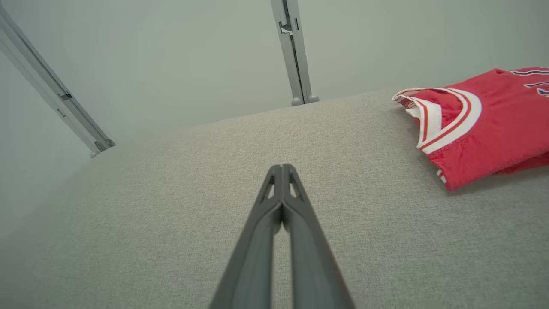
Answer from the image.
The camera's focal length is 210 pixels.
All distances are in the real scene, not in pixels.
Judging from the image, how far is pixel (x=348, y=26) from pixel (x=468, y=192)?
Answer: 24.3 inches
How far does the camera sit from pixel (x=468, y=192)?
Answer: 8.5 inches
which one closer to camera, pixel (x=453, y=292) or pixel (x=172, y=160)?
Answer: Pixel (x=453, y=292)
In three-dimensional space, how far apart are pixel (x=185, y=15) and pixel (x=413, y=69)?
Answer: 30.3 inches
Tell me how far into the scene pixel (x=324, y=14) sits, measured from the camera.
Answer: 25.2 inches
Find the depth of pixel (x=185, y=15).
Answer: 26.6 inches
